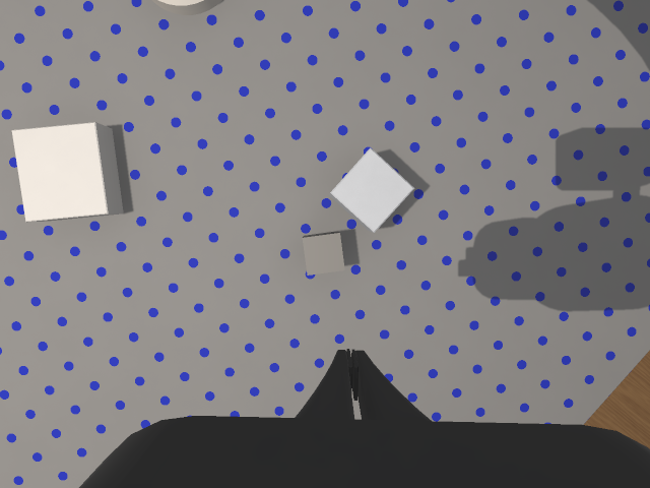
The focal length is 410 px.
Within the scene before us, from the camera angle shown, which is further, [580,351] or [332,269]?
[580,351]

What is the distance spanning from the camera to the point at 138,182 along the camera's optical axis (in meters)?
0.378

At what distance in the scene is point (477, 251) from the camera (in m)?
0.387

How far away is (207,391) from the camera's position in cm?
39.4

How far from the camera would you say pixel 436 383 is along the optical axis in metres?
0.396

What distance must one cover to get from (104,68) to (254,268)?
0.227m

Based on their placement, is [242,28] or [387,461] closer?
[387,461]

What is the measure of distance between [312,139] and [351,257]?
0.116 m

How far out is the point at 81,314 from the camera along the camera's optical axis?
38.6 centimetres

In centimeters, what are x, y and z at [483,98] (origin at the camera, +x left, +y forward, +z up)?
(-14.7, 37.6, 13.5)

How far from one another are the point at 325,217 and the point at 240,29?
186mm

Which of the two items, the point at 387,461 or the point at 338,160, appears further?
the point at 338,160

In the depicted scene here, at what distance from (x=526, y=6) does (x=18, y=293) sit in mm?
540

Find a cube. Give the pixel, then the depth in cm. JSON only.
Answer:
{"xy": [323, 253], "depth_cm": 35.2}

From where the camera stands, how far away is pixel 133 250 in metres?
0.382

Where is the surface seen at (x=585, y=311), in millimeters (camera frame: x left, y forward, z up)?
(-251, 392, -65)

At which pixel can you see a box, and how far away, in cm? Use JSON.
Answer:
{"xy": [67, 172], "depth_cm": 34.8}

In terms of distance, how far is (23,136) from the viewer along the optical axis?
0.345 metres

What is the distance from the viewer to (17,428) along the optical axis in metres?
0.394
